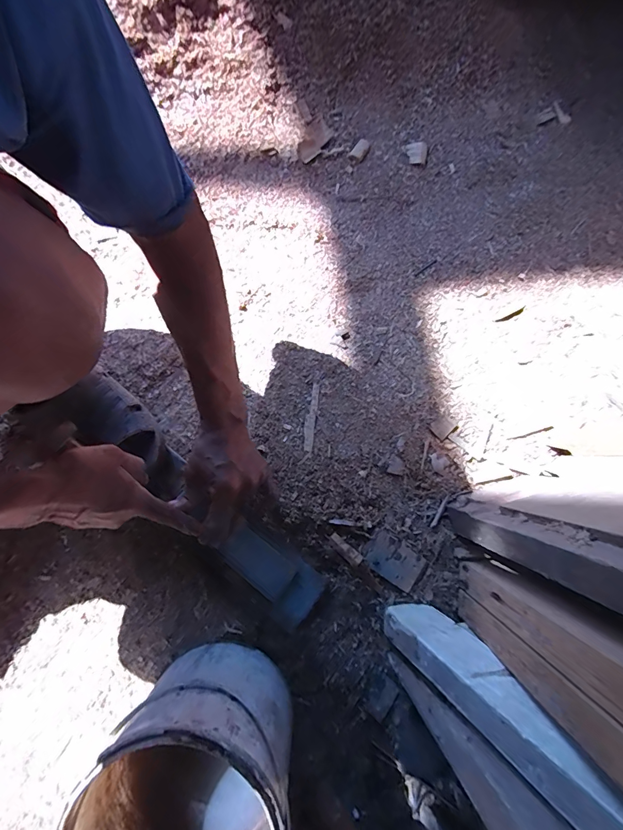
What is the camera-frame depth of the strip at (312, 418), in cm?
59.0
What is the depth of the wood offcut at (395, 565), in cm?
53.2
